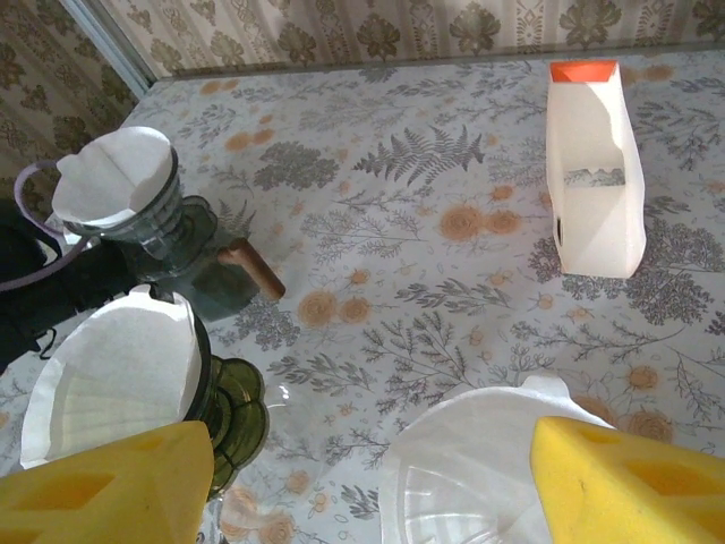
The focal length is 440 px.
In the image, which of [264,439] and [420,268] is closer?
[264,439]

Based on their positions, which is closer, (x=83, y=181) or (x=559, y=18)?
(x=83, y=181)

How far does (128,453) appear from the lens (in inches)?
2.96

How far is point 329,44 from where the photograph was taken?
2.263 feet

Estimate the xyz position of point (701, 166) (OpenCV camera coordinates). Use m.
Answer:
(0.323, -0.102, 0.420)

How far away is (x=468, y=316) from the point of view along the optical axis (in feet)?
1.324

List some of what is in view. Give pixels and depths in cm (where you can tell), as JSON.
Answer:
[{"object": "clear dripper", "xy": [499, 482]}, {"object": "dark glass dripper", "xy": [127, 195]}, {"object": "green dripper", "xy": [112, 380], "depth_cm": 26.5}]

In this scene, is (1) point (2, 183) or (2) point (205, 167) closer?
(2) point (205, 167)

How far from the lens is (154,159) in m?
0.348

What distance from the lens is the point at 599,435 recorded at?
8.0 cm

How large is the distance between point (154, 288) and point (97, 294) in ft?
0.802

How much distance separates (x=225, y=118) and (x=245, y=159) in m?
0.118

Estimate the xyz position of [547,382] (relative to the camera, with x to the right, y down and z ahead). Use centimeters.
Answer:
(7.7, 4.7, 18.6)

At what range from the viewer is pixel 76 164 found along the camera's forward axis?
352 millimetres

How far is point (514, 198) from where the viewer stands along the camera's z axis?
18.09 inches

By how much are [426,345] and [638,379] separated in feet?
0.552

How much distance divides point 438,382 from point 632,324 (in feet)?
0.545

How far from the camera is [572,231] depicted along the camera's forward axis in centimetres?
39.0
